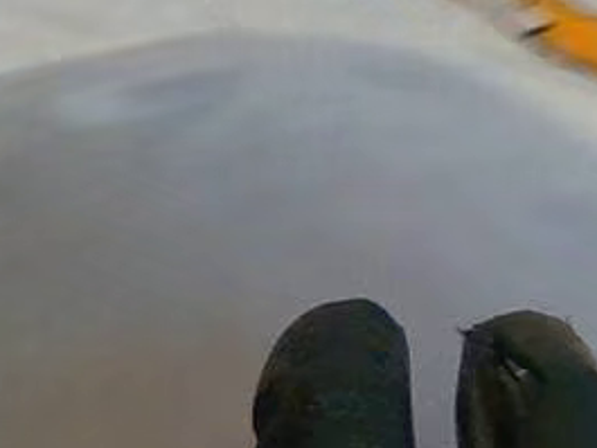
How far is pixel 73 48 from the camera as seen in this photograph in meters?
0.548

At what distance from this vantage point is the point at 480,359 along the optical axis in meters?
0.082

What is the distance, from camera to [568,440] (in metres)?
0.068

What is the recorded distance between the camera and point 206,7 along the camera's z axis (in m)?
0.641

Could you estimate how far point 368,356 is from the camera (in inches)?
3.23

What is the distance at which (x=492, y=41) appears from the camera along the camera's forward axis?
67.0 cm

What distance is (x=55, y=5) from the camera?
23.79 inches
